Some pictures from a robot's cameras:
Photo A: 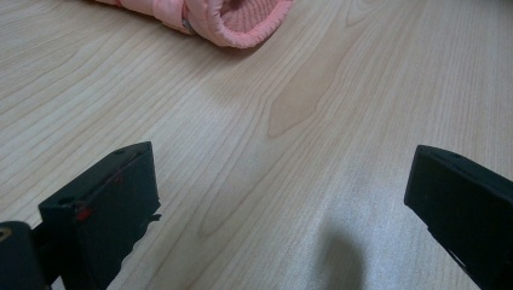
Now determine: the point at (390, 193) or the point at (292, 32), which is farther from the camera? the point at (292, 32)
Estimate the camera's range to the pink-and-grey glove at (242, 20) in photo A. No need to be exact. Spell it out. seventeen centimetres
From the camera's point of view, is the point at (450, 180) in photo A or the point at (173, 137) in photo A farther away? the point at (173, 137) in photo A
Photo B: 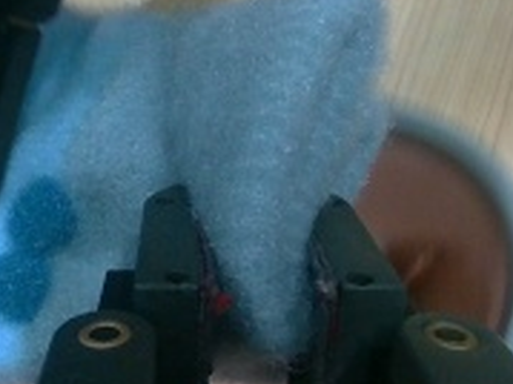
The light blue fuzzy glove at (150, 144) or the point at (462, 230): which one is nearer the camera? the light blue fuzzy glove at (150, 144)
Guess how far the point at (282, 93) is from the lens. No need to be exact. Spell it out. nine centimetres
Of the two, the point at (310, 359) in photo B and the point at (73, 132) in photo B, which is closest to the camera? the point at (310, 359) in photo B
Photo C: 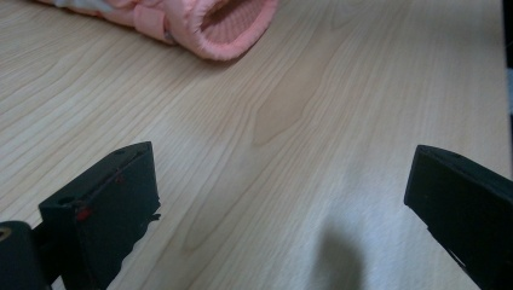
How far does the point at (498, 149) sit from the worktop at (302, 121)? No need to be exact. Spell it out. eleven centimetres
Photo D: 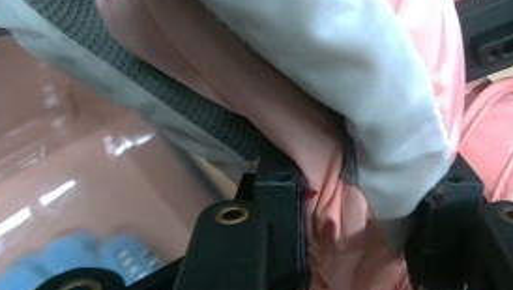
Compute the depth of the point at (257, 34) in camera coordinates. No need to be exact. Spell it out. six centimetres
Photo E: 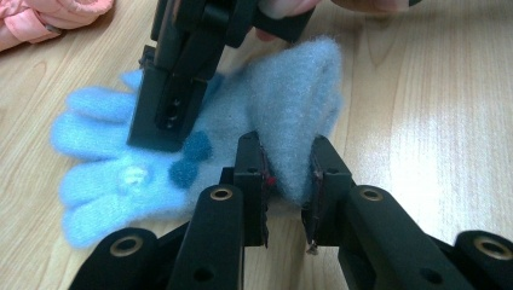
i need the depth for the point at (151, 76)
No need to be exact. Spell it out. ten centimetres
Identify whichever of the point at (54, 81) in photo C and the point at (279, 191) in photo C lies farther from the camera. the point at (54, 81) in photo C
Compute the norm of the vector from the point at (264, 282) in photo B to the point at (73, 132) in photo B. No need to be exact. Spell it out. four centimetres
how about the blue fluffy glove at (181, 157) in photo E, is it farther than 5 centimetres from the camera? yes
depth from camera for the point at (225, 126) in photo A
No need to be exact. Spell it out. fourteen centimetres
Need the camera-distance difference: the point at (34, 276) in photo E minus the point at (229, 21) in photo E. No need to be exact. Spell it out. four centimetres
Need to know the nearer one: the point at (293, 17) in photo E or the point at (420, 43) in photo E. the point at (293, 17) in photo E
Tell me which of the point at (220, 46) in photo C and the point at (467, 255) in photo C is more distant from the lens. the point at (220, 46) in photo C
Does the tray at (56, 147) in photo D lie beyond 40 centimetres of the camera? no
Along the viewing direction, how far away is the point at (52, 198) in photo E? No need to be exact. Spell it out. fourteen centimetres
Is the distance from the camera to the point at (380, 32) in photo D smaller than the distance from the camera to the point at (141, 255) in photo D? yes
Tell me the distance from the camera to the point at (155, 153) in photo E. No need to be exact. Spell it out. twelve centimetres
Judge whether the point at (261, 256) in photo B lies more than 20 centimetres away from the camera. no
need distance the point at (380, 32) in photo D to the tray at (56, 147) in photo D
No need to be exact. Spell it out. twenty-five centimetres
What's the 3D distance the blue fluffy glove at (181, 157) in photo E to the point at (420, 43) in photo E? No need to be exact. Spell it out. fourteen centimetres
